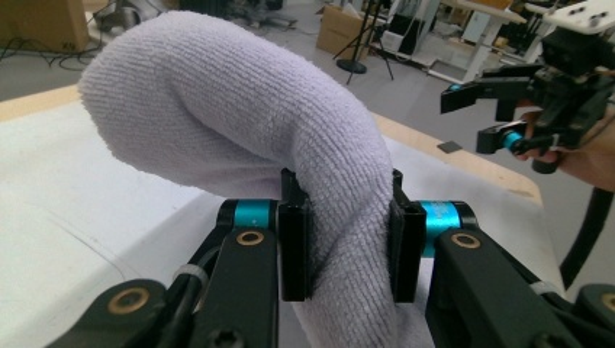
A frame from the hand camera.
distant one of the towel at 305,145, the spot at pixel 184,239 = The spot at pixel 184,239
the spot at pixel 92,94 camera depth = 0.090 metres
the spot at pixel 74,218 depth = 0.224 metres
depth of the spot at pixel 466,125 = 2.312 metres
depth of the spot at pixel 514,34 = 3.683 metres
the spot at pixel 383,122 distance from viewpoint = 0.496 metres
